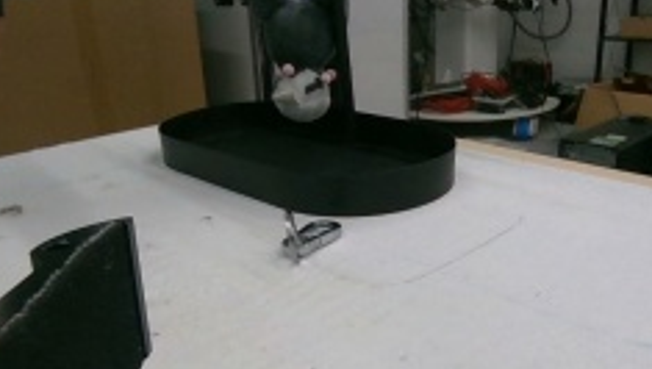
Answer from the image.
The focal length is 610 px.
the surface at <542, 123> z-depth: 3.1m
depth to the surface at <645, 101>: 2.3m
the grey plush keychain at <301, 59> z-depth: 0.5m
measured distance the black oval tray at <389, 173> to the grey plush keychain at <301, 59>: 0.2m
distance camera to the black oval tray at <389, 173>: 0.4m
